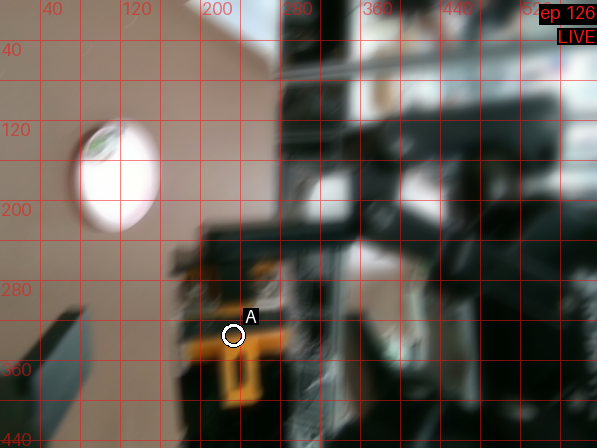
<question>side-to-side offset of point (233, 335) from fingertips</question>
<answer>right: 0.7 centimetres</answer>
